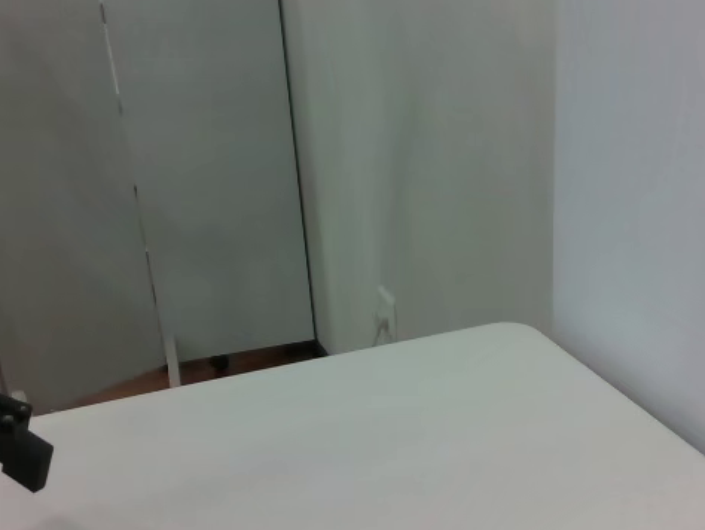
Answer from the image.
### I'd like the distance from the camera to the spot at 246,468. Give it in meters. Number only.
0.620

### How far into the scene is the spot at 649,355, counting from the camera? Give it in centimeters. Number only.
65.9

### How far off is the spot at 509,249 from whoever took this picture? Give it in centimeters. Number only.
105.7

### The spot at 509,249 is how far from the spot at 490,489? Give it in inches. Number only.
20.1

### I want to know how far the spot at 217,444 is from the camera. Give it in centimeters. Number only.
65.0

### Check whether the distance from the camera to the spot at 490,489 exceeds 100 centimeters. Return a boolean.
false

